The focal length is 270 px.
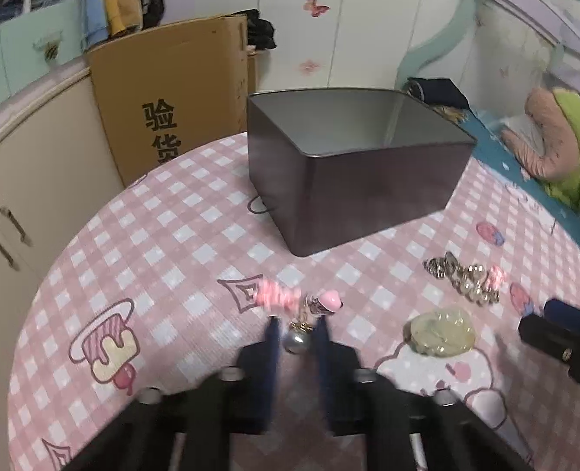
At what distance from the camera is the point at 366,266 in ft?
0.513

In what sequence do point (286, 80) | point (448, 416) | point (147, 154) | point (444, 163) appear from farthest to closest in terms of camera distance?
1. point (286, 80)
2. point (147, 154)
3. point (444, 163)
4. point (448, 416)

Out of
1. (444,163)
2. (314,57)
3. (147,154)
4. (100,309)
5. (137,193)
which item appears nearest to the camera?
(100,309)

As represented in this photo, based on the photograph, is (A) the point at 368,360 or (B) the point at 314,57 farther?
(B) the point at 314,57

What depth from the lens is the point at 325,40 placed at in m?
1.104

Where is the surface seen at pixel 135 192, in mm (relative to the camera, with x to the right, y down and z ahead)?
(-131, -39, 198)

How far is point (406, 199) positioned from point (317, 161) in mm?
81

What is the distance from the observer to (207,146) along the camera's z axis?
0.801ft

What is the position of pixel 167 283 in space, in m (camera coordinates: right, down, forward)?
(-0.071, 0.027, 0.142)

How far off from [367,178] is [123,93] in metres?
0.814

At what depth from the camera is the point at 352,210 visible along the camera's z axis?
0.478 feet

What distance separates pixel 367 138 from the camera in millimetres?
234

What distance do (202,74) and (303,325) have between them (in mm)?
719

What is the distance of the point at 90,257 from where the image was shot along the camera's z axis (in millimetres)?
152

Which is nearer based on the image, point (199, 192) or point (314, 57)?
point (199, 192)

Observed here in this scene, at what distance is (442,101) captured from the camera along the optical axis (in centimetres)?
106.6

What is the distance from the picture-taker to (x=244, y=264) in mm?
154

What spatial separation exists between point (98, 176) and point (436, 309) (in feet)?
3.079

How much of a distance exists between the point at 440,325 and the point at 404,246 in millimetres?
62

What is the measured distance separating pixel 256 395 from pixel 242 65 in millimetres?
925

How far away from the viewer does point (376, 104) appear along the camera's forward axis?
0.206 metres

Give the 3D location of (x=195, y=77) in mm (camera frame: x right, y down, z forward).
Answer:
(-258, -434, 604)

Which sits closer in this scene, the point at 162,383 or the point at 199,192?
the point at 162,383
